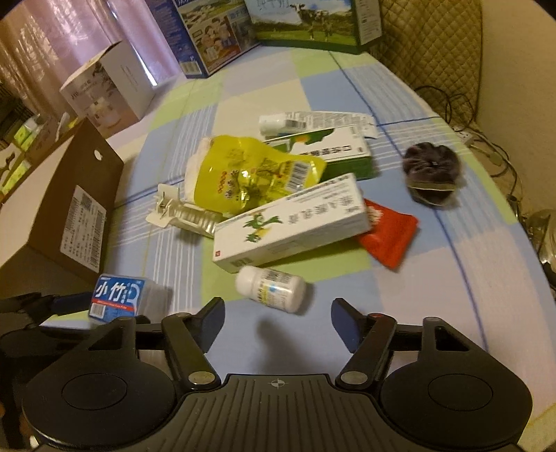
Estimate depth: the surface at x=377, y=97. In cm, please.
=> around 29.6 cm
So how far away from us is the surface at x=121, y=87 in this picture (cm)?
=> around 37.7 cm
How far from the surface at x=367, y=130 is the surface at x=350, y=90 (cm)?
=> around 10.4 cm
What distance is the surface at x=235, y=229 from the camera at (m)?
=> around 0.205 m
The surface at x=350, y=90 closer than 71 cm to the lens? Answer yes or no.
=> yes
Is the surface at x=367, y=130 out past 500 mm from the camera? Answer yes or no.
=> no
